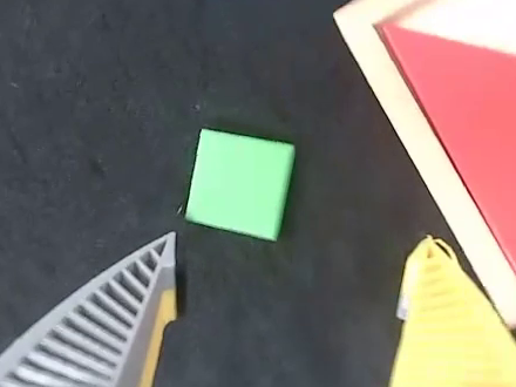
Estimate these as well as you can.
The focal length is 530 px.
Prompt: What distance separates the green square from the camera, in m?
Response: About 0.194 metres.

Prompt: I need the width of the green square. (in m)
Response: Maybe 0.036 metres.

